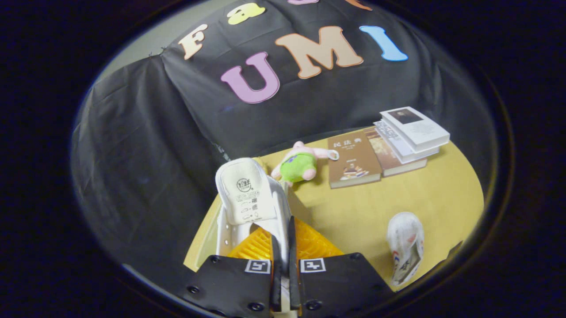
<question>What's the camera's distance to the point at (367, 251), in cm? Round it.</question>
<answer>23cm</answer>
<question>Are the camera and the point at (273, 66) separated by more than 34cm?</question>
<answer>Yes</answer>
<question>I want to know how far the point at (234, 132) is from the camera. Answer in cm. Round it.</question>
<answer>90cm</answer>
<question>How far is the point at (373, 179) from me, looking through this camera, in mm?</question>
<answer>378mm</answer>
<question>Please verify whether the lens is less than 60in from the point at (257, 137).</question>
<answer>Yes</answer>
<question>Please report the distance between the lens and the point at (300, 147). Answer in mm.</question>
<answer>503mm</answer>
